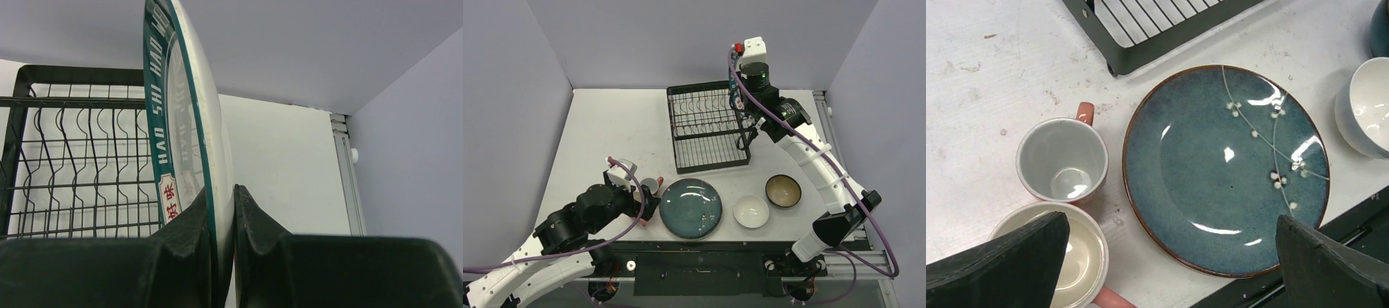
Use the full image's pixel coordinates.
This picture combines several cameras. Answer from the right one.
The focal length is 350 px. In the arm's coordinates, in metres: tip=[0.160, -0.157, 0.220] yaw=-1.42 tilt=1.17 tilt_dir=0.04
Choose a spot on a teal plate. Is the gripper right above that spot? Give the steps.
Teal plate: at (1226, 168)
Spot straight below the gripper: (1129, 253)
Offset right in the picture ≈ 0.092 m
Offset up in the picture ≈ 0.085 m
Picture right, in the arm's axes = (cos(yaw), sin(yaw)) = (cos(-1.42), sin(-1.42)) = (0.150, -0.989)
Picture up, in the arm's axes = (-sin(yaw), cos(yaw)) = (0.989, 0.150)
Move = offset right × picture right + offset up × picture up = 0.092 × (0.150, -0.989) + 0.085 × (0.989, 0.150) = (0.098, -0.078) m
Target = tip + move = (0.160, -0.157) + (0.098, -0.078) = (0.258, -0.235) m
Distance to move = √(0.098² + (-0.078)²) = 0.125 m
Lined up (within 0.02 m)? 0.125 ≥ 0.02, so no
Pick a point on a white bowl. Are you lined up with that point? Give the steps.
White bowl: at (1387, 106)
Spot straight below the gripper: (1129, 253)
Offset right in the picture ≈ 0.302 m
Offset up in the picture ≈ 0.179 m
Picture right, in the arm's axes = (cos(yaw), sin(yaw)) = (cos(-1.42), sin(-1.42)) = (0.150, -0.989)
Picture up, in the arm's axes = (-sin(yaw), cos(yaw)) = (0.989, 0.150)
Move = offset right × picture right + offset up × picture up = 0.302 × (0.150, -0.989) + 0.179 × (0.989, 0.150) = (0.222, -0.272) m
Target = tip + move = (0.160, -0.157) + (0.222, -0.272) = (0.382, -0.429) m
Distance to move = √(0.222² + (-0.272)²) = 0.351 m
Lined up (within 0.02 m)? 0.351 ≥ 0.02, so no
